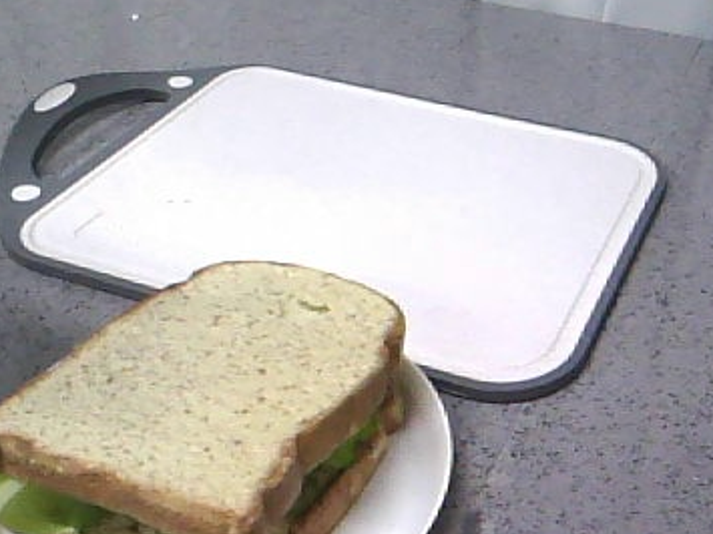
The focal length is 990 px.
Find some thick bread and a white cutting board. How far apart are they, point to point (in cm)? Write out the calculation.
Thick bread: pixel (187, 420), depth ≈ 33.6 cm
White cutting board: pixel (499, 227), depth ≈ 53.6 cm
Offset in the image plane ≈ 14.9 cm
Depth offset = 53.6 - 33.6 = 20.0 cm
Straight-line distance = √(offset in the image plane² + depth offset²) = √(14.9² + 20.0²) = 24.9 cm
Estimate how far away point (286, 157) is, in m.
0.588
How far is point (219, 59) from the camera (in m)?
0.700
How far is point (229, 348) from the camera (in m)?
0.370
